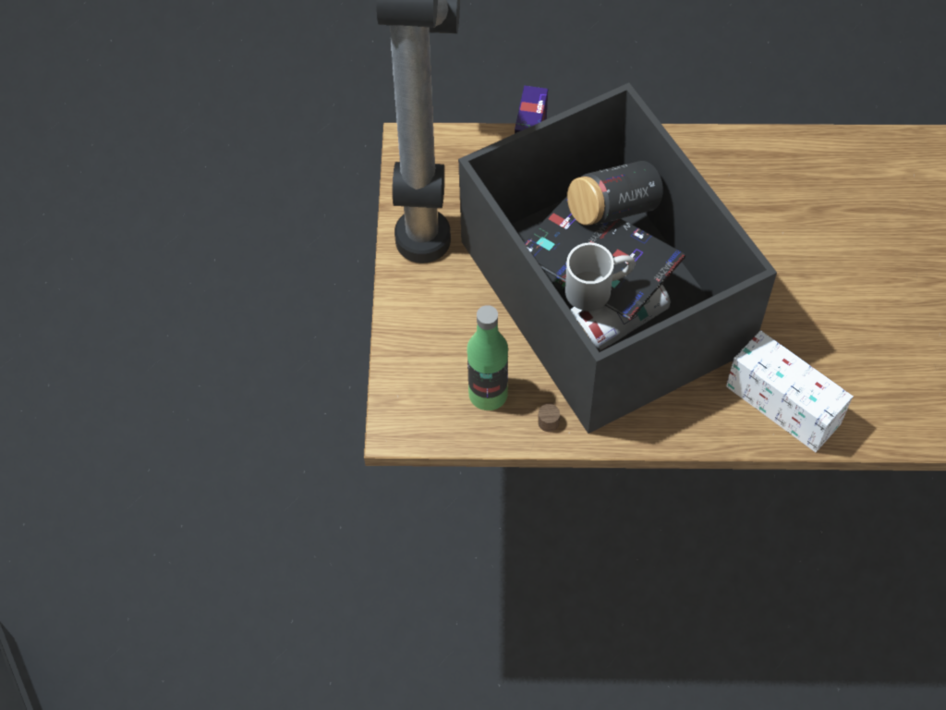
The scene depth at the box @ (788, 391) is two hundred seventeen centimetres.
The scene depth at the mug @ (592, 275) is two hundred twenty-one centimetres.
Looking through the camera, the cylinder @ (549, 418) is about two hundred twenty-two centimetres away.
Relative to the book @ (619, 242), the spot at (6, 658) is further back by fifty-nine centimetres.
Looking through the camera, the spot at (740, 317) is about two hundred eighteen centimetres away.
Given the spot at (483, 379) and the spot at (63, 626), the farther one from the lens is the spot at (63, 626).
Taking depth into account, the box @ (788, 391) and the mug @ (592, 275) are thirty-three centimetres apart.
The distance from the camera to the spot at (26, 36) is three hundred seventy-six centimetres.
